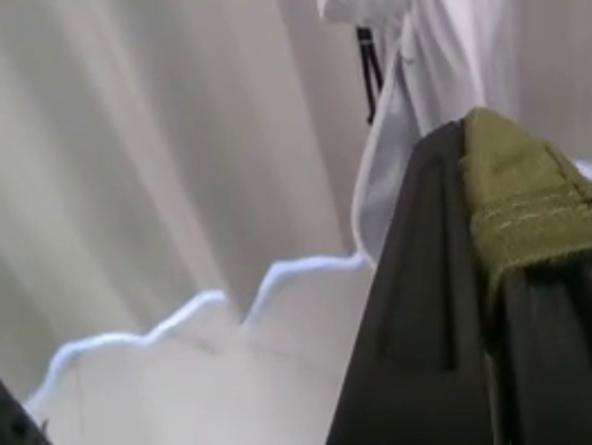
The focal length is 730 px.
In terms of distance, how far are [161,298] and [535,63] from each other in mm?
806

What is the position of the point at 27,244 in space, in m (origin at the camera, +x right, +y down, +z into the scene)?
(-0.417, 0.032, 1.228)

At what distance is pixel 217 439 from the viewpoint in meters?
1.240

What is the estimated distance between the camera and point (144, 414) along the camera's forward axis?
4.276ft

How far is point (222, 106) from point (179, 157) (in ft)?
0.342

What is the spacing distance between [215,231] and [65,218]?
0.237m

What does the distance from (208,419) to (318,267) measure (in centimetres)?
35.0

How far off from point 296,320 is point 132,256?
12.30 inches

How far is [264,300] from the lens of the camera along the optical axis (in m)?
1.417

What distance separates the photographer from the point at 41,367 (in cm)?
137.6

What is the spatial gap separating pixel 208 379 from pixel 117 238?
293 millimetres

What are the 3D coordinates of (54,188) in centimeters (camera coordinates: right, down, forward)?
(-36.0, -5.4, 116.7)

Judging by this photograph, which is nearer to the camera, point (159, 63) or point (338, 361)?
point (159, 63)

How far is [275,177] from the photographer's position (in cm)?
128.2

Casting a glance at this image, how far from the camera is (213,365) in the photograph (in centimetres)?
134.5

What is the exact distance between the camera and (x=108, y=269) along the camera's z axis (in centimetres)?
129.6

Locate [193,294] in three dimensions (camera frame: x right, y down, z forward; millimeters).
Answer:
(-182, 129, 1400)

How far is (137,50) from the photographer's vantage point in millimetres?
1043

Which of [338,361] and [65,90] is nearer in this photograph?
[65,90]

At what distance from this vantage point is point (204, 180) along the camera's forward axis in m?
1.218
